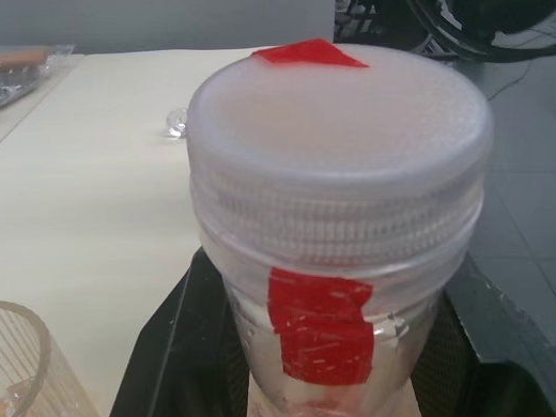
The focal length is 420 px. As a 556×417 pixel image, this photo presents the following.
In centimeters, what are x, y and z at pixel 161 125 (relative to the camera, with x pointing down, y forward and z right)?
(-9.1, 46.0, -12.7)

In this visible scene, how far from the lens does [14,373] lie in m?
0.168

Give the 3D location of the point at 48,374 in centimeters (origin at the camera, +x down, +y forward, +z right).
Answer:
(5.3, 13.5, -7.3)

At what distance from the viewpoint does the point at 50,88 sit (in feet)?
1.803

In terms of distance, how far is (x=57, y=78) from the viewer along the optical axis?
1.893ft

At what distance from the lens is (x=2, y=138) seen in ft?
1.473

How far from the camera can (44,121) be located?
18.80 inches

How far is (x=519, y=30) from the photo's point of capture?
0.258 m

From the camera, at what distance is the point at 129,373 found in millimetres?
73

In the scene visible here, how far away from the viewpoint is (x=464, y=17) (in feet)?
0.855

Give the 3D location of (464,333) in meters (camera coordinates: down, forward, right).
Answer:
(0.020, 0.068, 0.030)

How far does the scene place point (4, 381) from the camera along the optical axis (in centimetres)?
16.9
